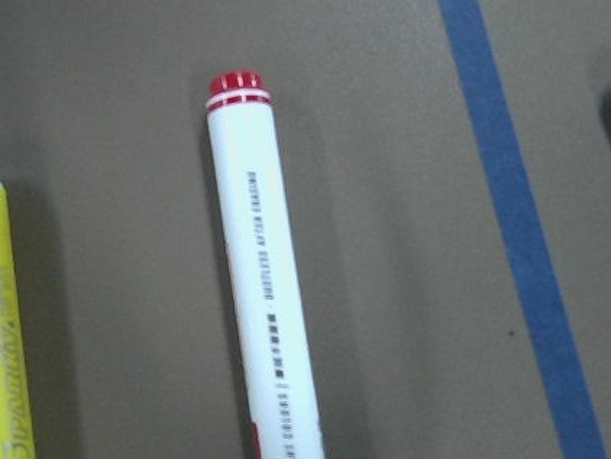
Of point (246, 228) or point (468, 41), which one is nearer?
point (246, 228)

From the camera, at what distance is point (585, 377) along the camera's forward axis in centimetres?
16.3

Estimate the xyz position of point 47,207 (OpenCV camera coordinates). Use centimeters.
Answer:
(-6.4, -0.5, 16.2)

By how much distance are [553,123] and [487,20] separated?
1.22 inches

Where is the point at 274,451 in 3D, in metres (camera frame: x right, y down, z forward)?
(-0.007, 0.048, 0.145)

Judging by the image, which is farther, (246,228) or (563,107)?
(563,107)

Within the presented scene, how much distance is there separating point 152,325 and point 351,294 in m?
0.05

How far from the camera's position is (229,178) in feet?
0.50

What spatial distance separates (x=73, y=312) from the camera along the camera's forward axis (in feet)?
0.52

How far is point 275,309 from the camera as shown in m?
0.15

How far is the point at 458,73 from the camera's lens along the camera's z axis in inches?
6.81

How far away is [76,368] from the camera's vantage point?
0.16 m

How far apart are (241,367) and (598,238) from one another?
0.301ft

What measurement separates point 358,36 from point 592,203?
0.232 ft

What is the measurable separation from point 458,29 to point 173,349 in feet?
0.35

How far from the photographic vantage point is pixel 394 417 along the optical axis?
0.16 metres

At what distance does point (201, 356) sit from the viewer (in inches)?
6.27

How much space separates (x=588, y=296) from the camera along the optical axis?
166 millimetres

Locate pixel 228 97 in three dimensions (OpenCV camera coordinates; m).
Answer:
(-0.018, -0.031, 0.155)

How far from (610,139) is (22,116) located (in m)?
0.15
